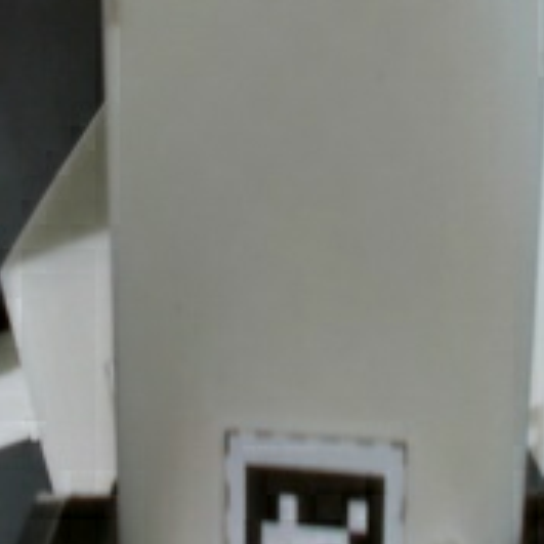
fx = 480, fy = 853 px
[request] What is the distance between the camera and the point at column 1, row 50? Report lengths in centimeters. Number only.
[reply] 21.9
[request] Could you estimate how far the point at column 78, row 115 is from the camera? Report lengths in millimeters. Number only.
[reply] 227
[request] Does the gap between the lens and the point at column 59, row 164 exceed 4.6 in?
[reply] Yes
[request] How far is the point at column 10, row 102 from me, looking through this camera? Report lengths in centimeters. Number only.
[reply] 22.4
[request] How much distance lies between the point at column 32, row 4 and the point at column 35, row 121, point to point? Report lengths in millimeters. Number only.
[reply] 30
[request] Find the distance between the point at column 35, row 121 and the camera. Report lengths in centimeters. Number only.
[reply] 22.6
